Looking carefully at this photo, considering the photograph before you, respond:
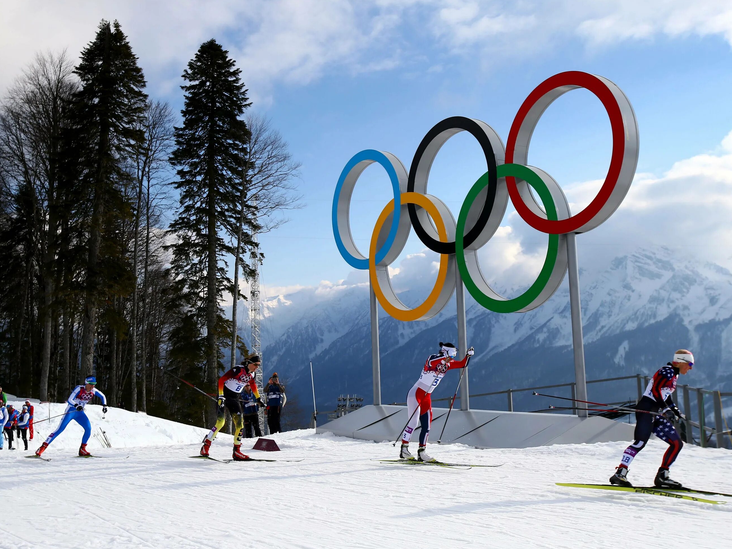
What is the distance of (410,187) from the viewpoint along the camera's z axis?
18298mm

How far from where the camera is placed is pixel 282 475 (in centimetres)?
989

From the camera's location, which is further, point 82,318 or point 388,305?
point 82,318

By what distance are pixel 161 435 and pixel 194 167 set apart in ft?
39.3

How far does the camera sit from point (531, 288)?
47.5ft

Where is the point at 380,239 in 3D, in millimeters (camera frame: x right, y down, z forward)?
(441, -1034, 19166)

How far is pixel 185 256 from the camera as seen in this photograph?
2898 centimetres

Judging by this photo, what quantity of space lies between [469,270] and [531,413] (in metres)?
3.75

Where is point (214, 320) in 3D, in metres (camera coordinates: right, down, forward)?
(-6.50, 1.99, 28.08)

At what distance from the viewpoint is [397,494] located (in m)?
7.76

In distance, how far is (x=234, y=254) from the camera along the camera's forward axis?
96.8 ft

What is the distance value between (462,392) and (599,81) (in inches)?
311

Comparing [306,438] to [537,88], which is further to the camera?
[306,438]

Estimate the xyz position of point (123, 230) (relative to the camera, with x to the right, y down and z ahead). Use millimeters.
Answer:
(-12033, -2181, 32492)

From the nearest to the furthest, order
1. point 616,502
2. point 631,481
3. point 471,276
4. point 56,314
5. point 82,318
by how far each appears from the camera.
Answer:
point 616,502, point 631,481, point 471,276, point 56,314, point 82,318

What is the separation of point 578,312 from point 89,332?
1900 centimetres

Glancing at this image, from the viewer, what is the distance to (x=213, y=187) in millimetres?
28782

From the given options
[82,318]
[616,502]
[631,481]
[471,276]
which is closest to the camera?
[616,502]

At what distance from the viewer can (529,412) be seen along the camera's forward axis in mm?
14410

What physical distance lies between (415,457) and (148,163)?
24355 mm

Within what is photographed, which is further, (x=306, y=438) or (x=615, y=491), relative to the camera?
(x=306, y=438)

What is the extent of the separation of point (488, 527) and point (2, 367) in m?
59.2

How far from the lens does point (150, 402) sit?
144ft
